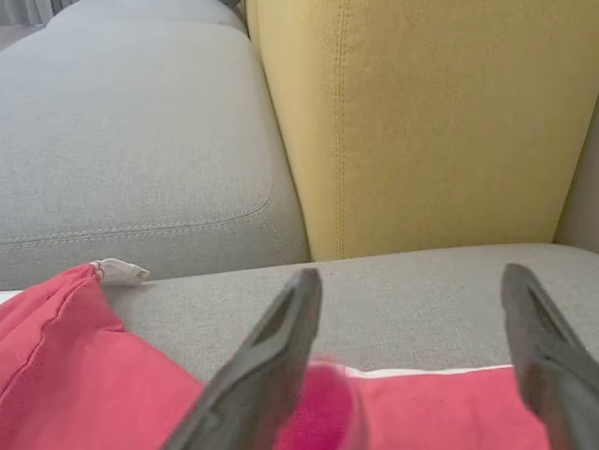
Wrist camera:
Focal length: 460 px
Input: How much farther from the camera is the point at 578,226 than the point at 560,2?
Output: 13 cm
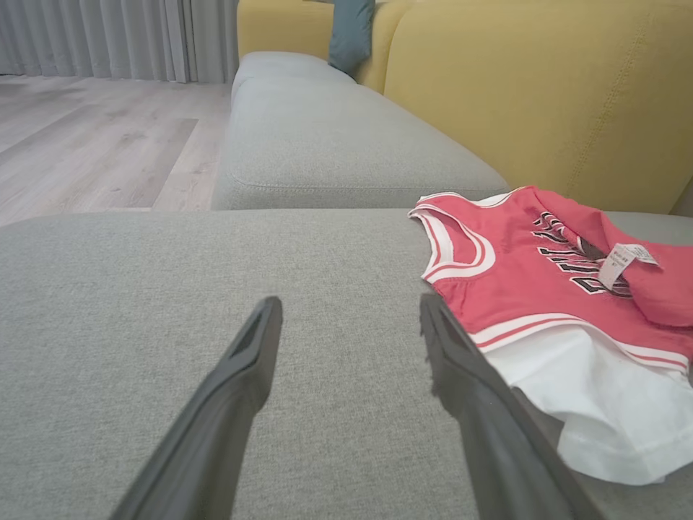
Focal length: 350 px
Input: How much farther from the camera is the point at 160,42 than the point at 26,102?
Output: 84 cm
